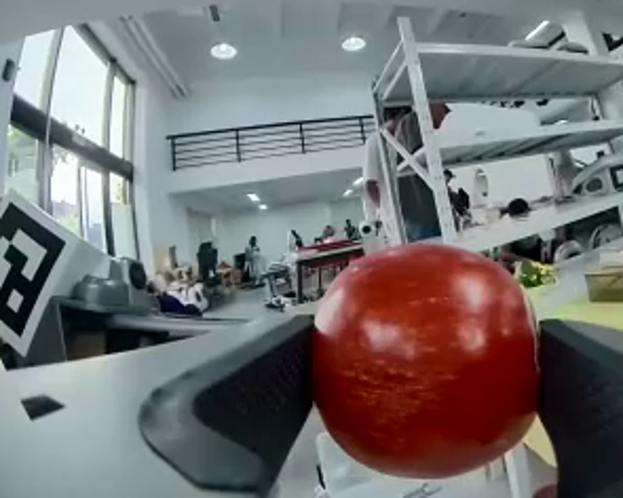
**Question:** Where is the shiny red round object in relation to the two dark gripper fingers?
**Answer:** It is between the two fingers.

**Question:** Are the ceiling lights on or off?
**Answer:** On

**Question:** Quick one: pixel 189,53 or the red apple at 425,359, which is farther out from the camera?
**Answer:** Pixel 189,53 is further away.

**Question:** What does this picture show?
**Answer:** A gripper holds a shiny red round fruit in a bright, high-ceilinged workspace with shelving, large windows and people in the background.

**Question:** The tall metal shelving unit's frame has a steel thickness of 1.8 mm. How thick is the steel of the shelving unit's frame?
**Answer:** 1.8 mm

